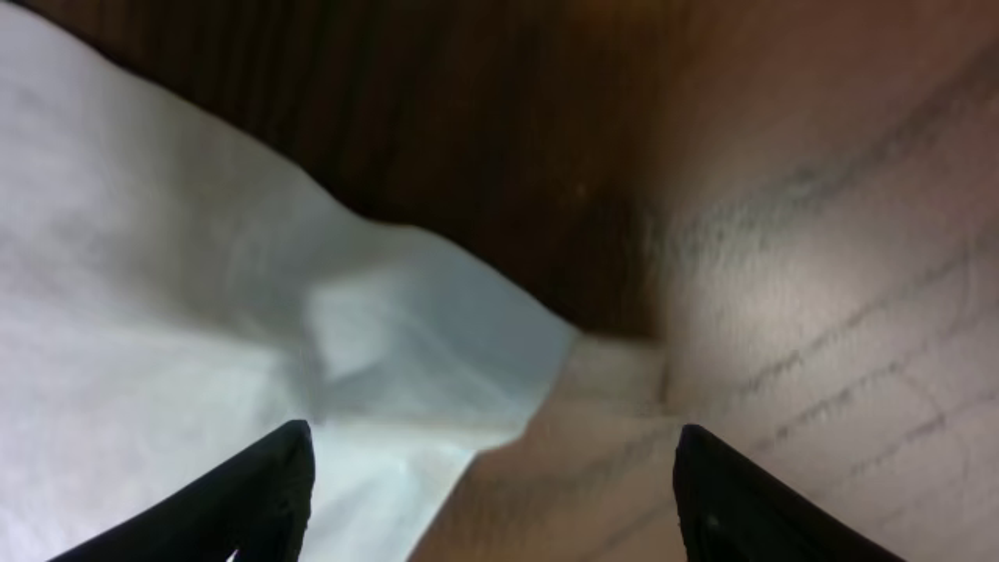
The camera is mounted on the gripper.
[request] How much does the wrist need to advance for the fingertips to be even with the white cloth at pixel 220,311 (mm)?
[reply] 23 mm
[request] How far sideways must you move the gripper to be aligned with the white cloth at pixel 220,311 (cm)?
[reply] 5.9 cm left
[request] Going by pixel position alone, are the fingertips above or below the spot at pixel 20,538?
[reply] above
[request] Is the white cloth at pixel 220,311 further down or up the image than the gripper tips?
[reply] up
